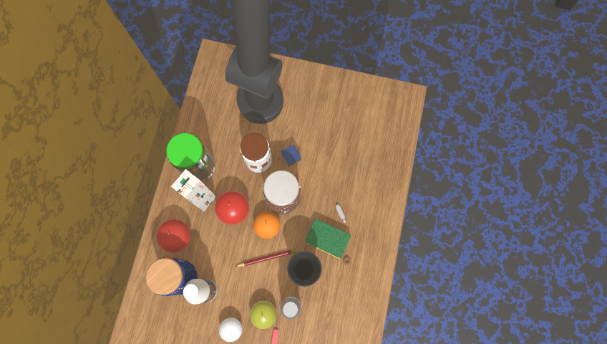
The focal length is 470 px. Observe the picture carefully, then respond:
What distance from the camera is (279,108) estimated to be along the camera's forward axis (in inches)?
45.88

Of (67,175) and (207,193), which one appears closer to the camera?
(207,193)

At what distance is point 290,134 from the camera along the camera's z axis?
3.883ft

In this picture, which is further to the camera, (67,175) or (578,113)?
(578,113)

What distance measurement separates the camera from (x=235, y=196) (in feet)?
3.528

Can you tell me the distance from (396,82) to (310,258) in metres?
0.512

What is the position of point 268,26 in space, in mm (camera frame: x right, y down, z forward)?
(-66, -269, 864)

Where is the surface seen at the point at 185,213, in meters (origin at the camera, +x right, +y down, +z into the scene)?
(-0.287, 0.102, 1.134)

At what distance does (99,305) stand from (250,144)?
3.023 feet

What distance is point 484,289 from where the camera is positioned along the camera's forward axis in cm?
181.2

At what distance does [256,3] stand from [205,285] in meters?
0.572

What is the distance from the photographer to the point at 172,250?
1063mm

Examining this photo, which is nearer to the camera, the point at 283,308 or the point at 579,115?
the point at 283,308

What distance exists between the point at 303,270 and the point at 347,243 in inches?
4.86

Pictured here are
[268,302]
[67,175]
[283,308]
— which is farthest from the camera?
[67,175]

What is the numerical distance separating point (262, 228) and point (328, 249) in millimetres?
163

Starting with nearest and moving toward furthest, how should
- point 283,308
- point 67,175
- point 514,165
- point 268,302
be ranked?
point 283,308 < point 268,302 < point 67,175 < point 514,165

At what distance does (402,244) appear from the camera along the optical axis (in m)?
1.848

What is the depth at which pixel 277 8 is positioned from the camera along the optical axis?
2.087 metres

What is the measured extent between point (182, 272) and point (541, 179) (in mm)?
1561

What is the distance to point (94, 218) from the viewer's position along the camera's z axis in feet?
4.561

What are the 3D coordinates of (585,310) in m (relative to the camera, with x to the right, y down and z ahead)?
(1.088, 0.535, 1.797)

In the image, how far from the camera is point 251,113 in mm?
1159
